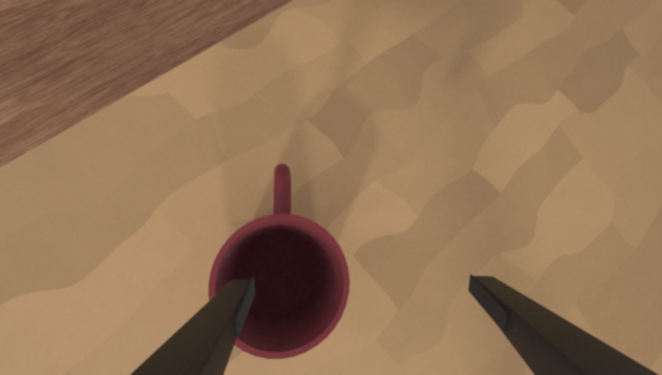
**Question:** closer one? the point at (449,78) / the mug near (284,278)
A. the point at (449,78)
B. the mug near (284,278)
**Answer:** B

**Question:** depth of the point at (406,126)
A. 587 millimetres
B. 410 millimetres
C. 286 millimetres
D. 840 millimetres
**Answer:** C

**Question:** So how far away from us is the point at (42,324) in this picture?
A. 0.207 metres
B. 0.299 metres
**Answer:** A

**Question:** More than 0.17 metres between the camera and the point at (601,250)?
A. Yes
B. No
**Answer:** A

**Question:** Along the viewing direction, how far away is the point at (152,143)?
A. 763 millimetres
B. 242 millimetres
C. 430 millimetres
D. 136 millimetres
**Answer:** B

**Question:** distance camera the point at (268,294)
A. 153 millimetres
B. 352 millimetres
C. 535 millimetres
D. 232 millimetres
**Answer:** D

